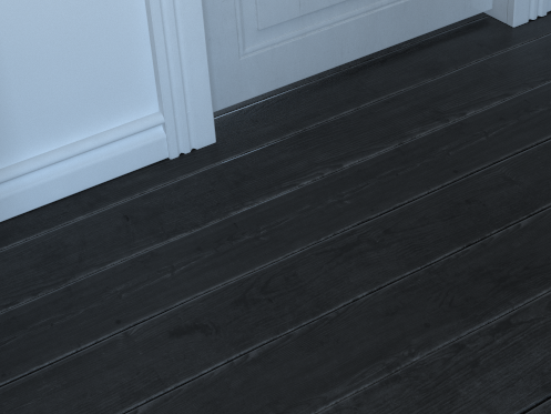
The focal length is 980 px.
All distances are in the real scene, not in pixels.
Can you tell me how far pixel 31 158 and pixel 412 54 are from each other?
106 cm

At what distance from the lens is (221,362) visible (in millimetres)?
1779

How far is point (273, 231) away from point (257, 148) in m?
0.30

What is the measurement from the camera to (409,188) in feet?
7.00

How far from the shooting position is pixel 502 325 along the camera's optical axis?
1.82 metres

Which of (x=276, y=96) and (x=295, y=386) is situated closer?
(x=295, y=386)

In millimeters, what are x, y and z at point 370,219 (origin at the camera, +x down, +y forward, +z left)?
(21, 2069, -194)

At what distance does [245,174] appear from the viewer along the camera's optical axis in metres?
2.20

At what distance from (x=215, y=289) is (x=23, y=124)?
0.53 m

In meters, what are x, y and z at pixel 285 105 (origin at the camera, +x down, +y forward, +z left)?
(-0.25, 2.42, -0.03)

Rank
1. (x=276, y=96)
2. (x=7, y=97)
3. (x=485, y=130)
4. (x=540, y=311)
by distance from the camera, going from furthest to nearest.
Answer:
1. (x=276, y=96)
2. (x=485, y=130)
3. (x=7, y=97)
4. (x=540, y=311)

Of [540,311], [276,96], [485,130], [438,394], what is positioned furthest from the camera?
[276,96]

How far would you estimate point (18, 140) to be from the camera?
6.71 ft

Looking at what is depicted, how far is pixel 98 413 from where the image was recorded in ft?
5.58

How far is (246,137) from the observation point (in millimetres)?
2317

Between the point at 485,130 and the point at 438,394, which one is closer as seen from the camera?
the point at 438,394

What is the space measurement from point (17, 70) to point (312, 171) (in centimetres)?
68

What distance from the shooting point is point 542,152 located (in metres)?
2.21

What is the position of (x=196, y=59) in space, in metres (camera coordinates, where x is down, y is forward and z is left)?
(-0.32, 2.15, 0.17)

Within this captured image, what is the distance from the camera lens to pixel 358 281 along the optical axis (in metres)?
1.92

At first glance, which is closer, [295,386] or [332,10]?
[295,386]

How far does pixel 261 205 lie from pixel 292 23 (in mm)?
510

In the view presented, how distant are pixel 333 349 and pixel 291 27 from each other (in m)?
0.89
